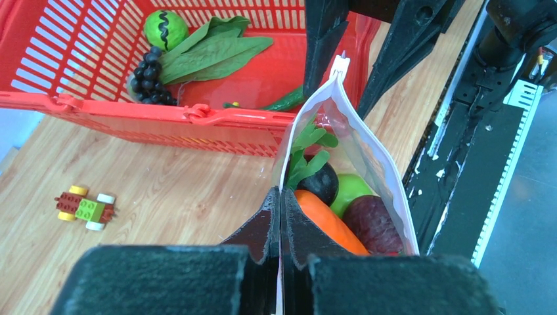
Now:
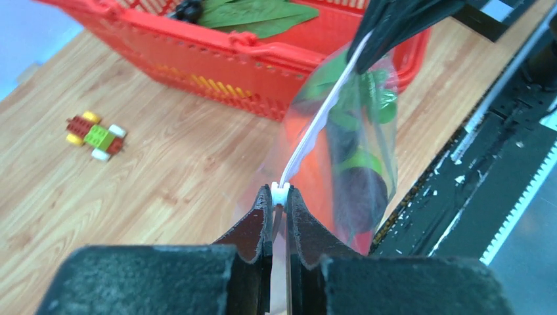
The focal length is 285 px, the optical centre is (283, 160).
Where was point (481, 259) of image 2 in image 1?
[476, 247]
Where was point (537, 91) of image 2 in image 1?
[493, 73]
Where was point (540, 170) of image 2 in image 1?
[513, 148]
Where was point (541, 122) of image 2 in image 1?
[504, 101]
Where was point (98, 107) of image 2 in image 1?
[82, 178]
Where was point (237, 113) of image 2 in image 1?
[217, 155]
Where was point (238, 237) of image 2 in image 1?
on the gripper
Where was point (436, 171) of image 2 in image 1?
[416, 170]
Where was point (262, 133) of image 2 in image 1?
[244, 170]
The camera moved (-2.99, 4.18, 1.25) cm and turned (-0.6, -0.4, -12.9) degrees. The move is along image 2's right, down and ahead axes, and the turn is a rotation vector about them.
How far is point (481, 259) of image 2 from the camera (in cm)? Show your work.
Same point in image 1: (476, 247)
Lens distortion: small
Without the rotation = (476, 247) rotated by (0.6, 0.4, 12.9) degrees = (454, 285)
Shift in x = 454 − 481 = -27 px
Pixels from centre = 454 − 283 = 171 px
Depth = (focal length × move right − pixels from centre × move ahead) / shift = (285 × (-2.99) − 171 × 1.25) / (-27) = (-852.15 − 213.75) / (-27) = -1065.9 / (-27) = 39.5 cm
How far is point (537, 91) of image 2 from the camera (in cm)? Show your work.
Same point in image 1: (493, 73)
Lens distortion: small
Without the rotation = (493, 73) rotated by (0.6, 0.4, 12.9) degrees = (511, 119)
Shift in y = 119 − 91 = 28 px
Pixels from centre = 119 − 160 = -41 px
Depth = (focal length × move down − pixels from centre × move ahead) / shift = (285 × 4.18 − (-41) × 1.25) / 28 = (1191.3 − (-51.25)) / 28 = 1242.55 / 28 = 44.4 cm
